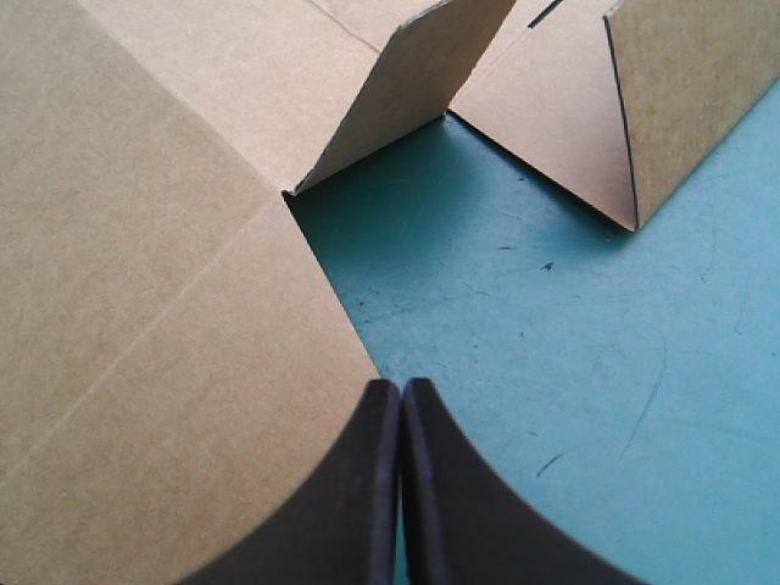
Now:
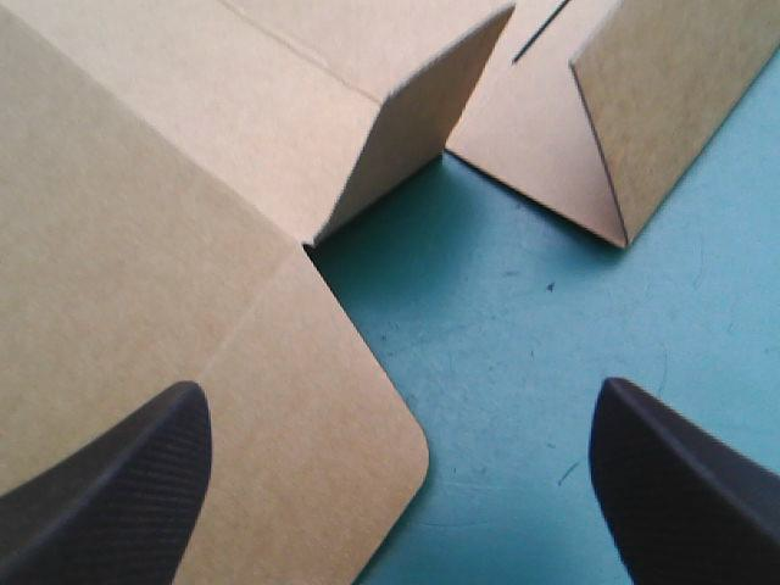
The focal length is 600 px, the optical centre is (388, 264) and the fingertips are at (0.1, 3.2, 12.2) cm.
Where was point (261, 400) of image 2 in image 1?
[218, 356]
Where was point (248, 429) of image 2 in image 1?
[199, 387]
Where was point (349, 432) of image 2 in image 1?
[313, 400]
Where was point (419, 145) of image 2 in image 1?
[422, 99]
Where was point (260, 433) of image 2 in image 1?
[212, 392]
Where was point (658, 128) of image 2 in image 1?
[686, 106]
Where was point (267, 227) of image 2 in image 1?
[244, 170]
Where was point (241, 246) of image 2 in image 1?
[213, 188]
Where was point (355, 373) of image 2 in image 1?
[326, 337]
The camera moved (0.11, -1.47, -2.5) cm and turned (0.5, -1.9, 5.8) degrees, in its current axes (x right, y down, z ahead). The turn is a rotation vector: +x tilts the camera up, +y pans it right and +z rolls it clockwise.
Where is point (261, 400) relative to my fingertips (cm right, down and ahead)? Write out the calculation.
Match in image 1: (218, 356)
Lens distortion: small
With the camera's turn undone = (218, 356) rotated by (-0.5, 1.9, -5.8) degrees = (249, 376)
Shift in y = 376 - 400 = -24 px
Pixels from centre = 376 - 264 = 112 px
Depth = (focal length × move down - pixels from centre × move ahead) / shift = (600 × (-1.47) - 112 × (-2.5)) / (-24) = (-882 - (-280)) / (-24) = -602 / (-24) = 25.1 cm
Right of the camera = (x - centre x) × depth / focal length = (261 - 388) × 25.1 / 600 = -5.3 cm
Down from the camera = (y - centre y) × depth / focal length = (400 - 264) × 25.1 / 600 = 5.7 cm
Offset = (right, down, depth) - fingertips = (-5.3, 5.7, 25.1) - (0.1, 3.2, 12.2) = (-5.4, 2.5, 12.9) cm
Would the fingertips close on that exact spot? no
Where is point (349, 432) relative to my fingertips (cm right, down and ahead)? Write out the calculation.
Match in image 1: (313, 400)
Lens distortion: small
With the camera's turn undone = (313, 400) rotated by (-0.5, 1.9, -5.8) degrees = (347, 411)
Shift in y = 411 - 432 = -21 px
Pixels from centre = 411 - 264 = 147 px
Depth = (focal length × move down - pixels from centre × move ahead) / shift = (600 × (-1.47) - 147 × (-2.5)) / (-21) = (-882 - (-367.5)) / (-21) = -514.5 / (-21) = 24.5 cm
Right of the camera = (x - centre x) × depth / focal length = (349 - 388) × 24.5 / 600 = -1.6 cm
Down from the camera = (y - centre y) × depth / focal length = (432 - 264) × 24.5 / 600 = 6.9 cm
Offset = (right, down, depth) - fingertips = (-1.6, 6.9, 24.5) - (0.1, 3.2, 12.2) = (-1.7, 3.7, 12.3) cm
Would the fingertips close on that exact spot? no
